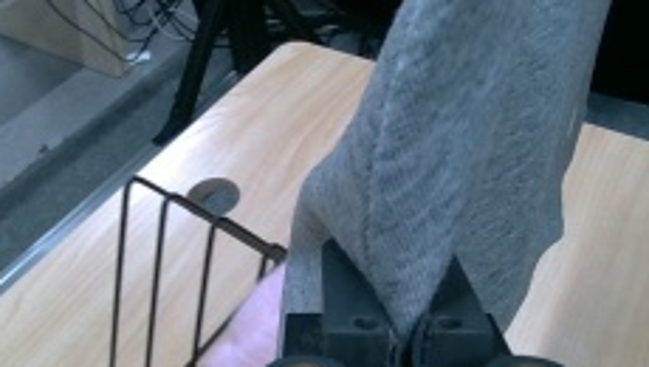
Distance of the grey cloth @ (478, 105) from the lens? 0.090 m
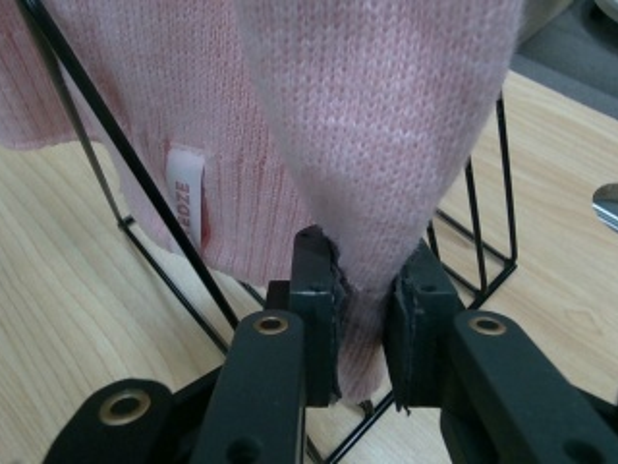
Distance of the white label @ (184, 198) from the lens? 0.156 m
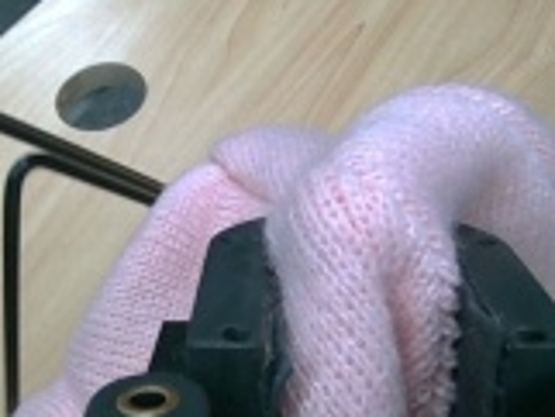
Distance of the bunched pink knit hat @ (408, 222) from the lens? 0.092 m
